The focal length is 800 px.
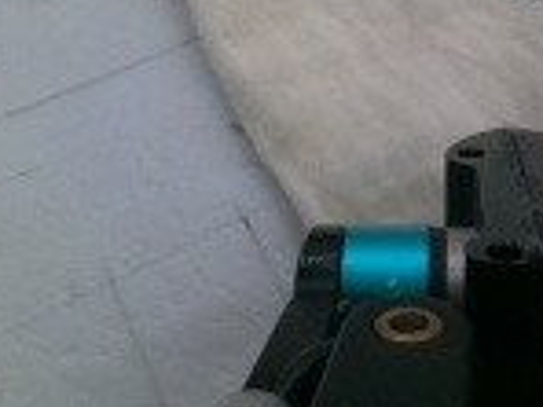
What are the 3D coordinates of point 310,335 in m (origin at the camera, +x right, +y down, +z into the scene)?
(0.004, 0.013, 0.079)

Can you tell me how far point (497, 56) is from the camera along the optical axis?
0.125 m

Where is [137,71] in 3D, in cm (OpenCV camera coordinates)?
(-2.0, -2.1, 13.1)

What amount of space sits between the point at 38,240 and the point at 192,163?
0.077 feet

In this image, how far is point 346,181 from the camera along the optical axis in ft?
0.387

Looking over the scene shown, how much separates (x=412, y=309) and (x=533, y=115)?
5.8 cm

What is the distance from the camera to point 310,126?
12.3 cm

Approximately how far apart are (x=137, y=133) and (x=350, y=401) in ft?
0.240

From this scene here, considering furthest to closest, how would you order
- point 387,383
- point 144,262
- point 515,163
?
point 144,262, point 515,163, point 387,383

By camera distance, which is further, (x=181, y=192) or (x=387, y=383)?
(x=181, y=192)

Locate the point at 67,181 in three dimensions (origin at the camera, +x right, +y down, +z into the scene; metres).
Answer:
(-0.029, -0.003, 0.124)

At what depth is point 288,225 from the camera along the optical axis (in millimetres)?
117

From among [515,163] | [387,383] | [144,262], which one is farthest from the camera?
[144,262]

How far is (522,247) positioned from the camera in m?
0.076

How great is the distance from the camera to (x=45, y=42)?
0.136 metres

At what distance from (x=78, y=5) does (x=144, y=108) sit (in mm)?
24

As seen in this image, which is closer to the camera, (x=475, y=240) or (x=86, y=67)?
(x=475, y=240)

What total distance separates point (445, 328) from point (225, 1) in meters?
0.082

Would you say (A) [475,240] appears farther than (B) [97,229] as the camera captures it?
No

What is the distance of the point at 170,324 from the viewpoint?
112mm

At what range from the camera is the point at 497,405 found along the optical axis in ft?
0.255

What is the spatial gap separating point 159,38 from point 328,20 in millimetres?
27

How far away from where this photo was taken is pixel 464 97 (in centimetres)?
12.2
